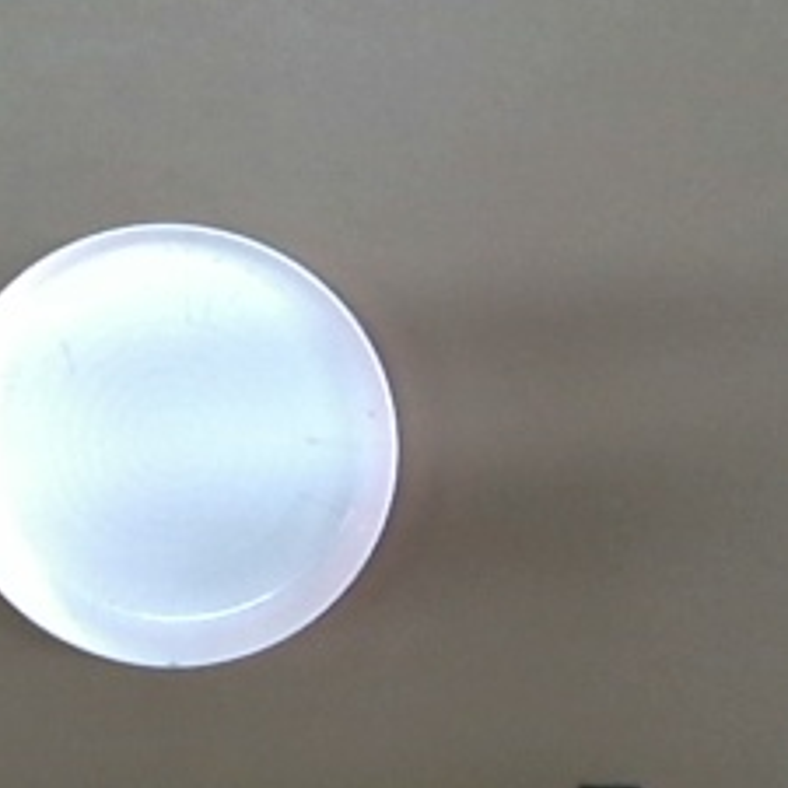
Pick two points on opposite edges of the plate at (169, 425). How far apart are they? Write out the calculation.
Physical span ≈ 18.4 cm
Endpoints: (169, 225), (169, 667)
Span in the image = 667 - 225 = 442 px
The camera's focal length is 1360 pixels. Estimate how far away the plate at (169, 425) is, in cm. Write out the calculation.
Distance from the camera = focal length * physical span / span in the image = 1360 * 18.4 / 442 = 56.6 cm
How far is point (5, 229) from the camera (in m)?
0.554
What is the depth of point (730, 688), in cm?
58.3
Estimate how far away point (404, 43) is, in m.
0.541
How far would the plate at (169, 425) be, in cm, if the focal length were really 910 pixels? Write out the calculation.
Distance from the camera = focal length * physical span / span in the image = 910 * 18.4 / 442 = 37.9 cm
